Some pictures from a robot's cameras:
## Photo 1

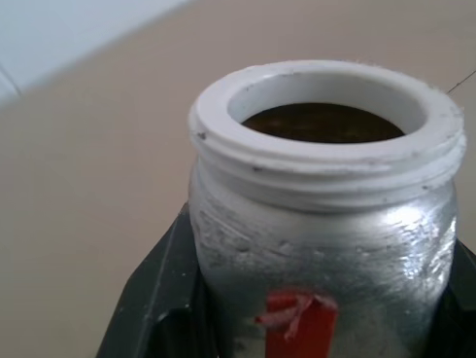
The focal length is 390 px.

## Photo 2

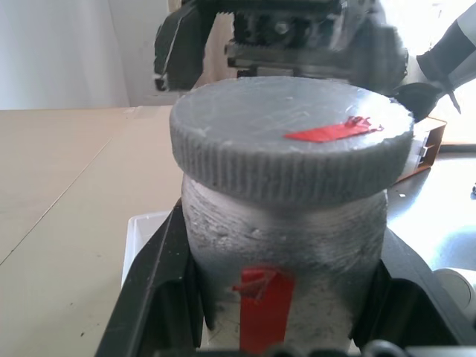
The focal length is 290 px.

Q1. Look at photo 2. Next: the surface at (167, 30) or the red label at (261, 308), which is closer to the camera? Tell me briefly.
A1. The red label at (261, 308), I think.

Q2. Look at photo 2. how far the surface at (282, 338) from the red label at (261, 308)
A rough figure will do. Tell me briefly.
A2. Somewhere around 0.01 meters.

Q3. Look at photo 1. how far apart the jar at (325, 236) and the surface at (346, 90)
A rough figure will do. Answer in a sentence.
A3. It's about 0.03 meters.

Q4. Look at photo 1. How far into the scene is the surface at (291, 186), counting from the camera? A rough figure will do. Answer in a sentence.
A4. The surface at (291, 186) sits about 0.05 meters away.

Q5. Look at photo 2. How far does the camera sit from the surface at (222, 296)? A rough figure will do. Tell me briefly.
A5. About 0.06 meters from the camera.

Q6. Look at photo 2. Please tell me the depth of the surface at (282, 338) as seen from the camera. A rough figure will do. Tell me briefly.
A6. Approximately 0.07 meters.

